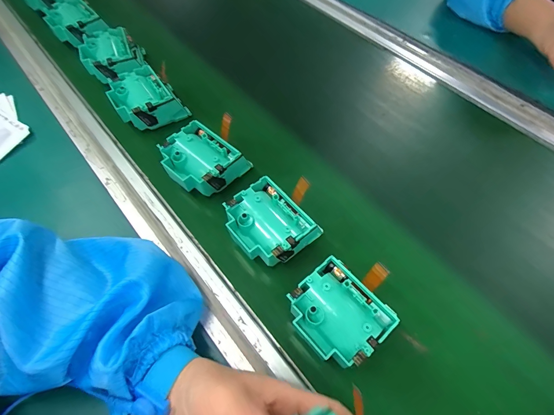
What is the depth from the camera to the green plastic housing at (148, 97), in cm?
42.3
